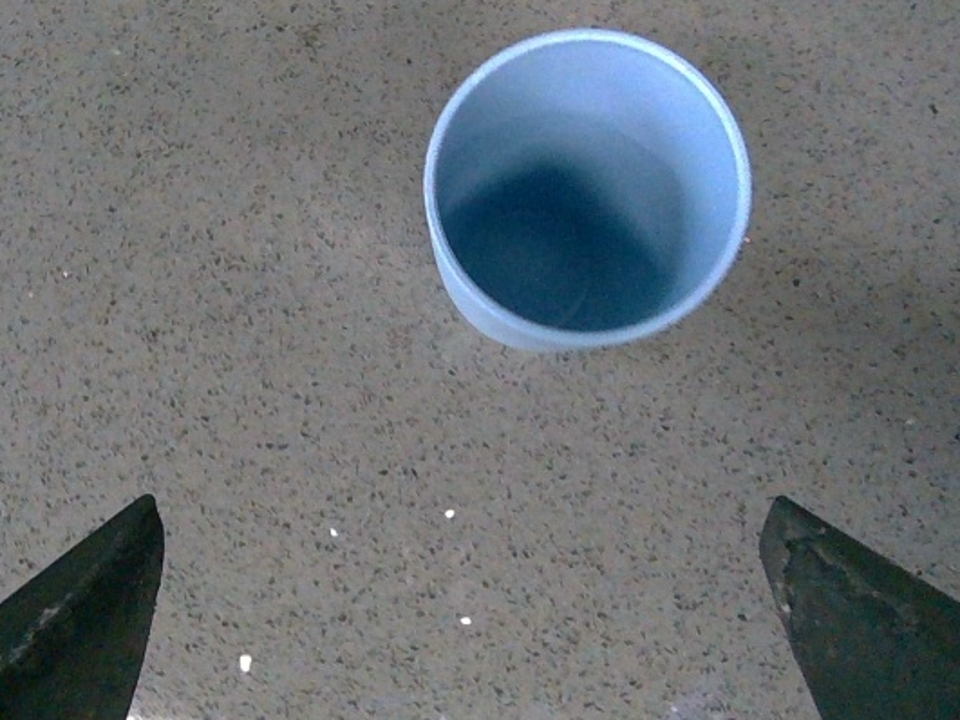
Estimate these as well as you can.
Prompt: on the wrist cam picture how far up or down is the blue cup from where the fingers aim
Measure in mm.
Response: 4 millimetres up.

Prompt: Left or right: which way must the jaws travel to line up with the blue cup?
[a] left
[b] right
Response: [b]

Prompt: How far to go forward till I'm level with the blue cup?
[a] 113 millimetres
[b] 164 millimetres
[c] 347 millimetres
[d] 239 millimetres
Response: [b]

